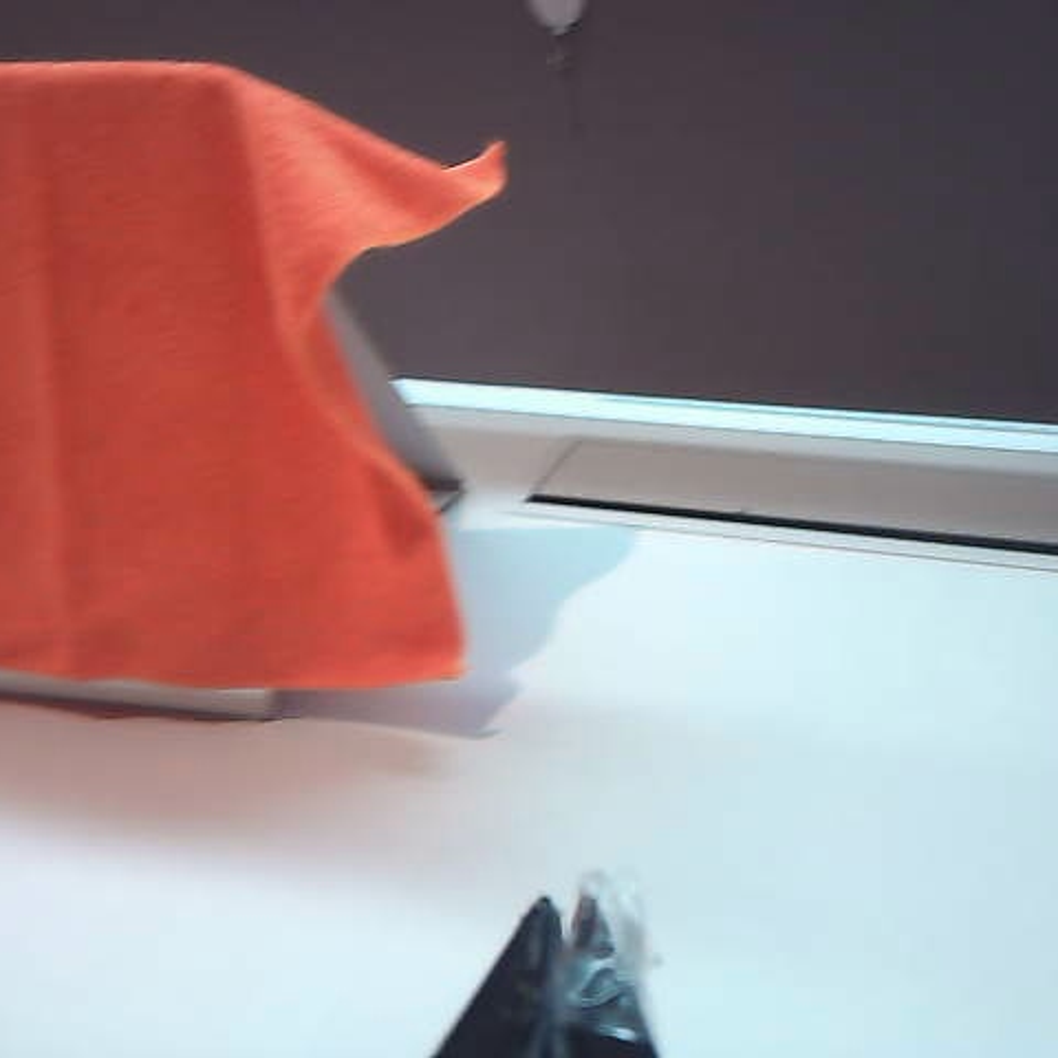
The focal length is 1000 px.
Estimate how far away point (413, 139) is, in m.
0.605
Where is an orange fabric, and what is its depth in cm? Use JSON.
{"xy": [184, 508], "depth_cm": 35.9}
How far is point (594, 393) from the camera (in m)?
0.654
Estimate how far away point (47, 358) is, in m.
0.354
